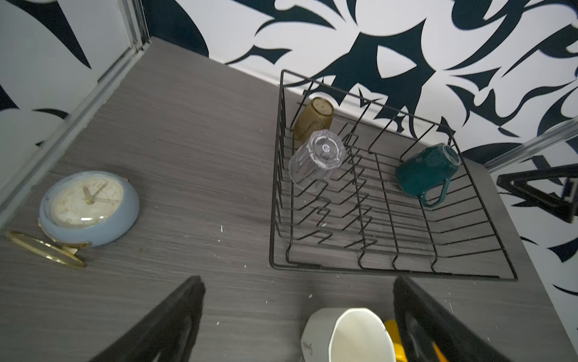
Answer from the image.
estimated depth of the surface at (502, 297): 0.483 m
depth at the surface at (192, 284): 0.084 m
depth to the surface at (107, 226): 0.246 m
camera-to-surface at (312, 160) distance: 0.320 m
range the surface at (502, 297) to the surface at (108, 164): 0.856 m
